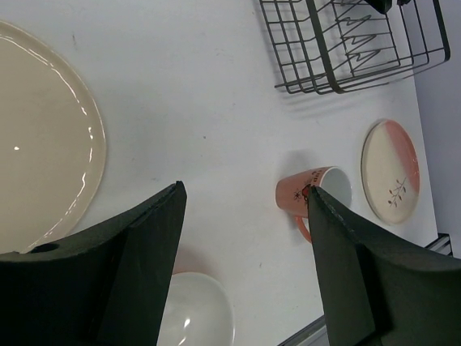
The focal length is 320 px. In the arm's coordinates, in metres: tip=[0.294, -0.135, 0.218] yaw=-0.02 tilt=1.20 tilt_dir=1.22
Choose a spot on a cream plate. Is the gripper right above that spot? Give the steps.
Cream plate: at (53, 149)
Spot straight below the gripper: (116, 202)
Gap right in the image ≈ -0.059 m
Gap up in the image ≈ 0.043 m
Image right, in the arm's axes = (cos(yaw), sin(yaw)) = (cos(-0.02), sin(-0.02)) = (1.000, -0.020)
Image up, in the arm's axes = (-sin(yaw), cos(yaw)) = (0.020, 1.000)
Move = gap right · image right + gap up · image up = -0.059 · (1.000, -0.020) + 0.043 · (0.020, 1.000) = (-0.058, 0.044) m
Target = tip + move = (0.294, -0.135) + (-0.058, 0.044) = (0.236, -0.091) m
Distance to move = √((-0.058)² + 0.044²) = 0.073 m
Lined up (within 0.02 m)? 0.073 ≥ 0.02, so no
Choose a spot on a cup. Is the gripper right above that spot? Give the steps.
Cup: at (292, 190)
Spot straight below the gripper: (116, 202)
Gap right in the image ≈ 0.203 m
Gap up in the image ≈ 0.022 m
Image right, in the arm's axes = (cos(yaw), sin(yaw)) = (cos(-0.02), sin(-0.02)) = (1.000, -0.020)
Image up, in the arm's axes = (-sin(yaw), cos(yaw)) = (0.020, 1.000)
Move = gap right · image right + gap up · image up = 0.203 · (1.000, -0.020) + 0.022 · (0.020, 1.000) = (0.203, 0.018) m
Target = tip + move = (0.294, -0.135) + (0.203, 0.018) = (0.497, -0.117) m
Distance to move = √(0.203² + 0.018²) = 0.204 m
Lined up (within 0.02 m)? 0.204 ≥ 0.02, so no
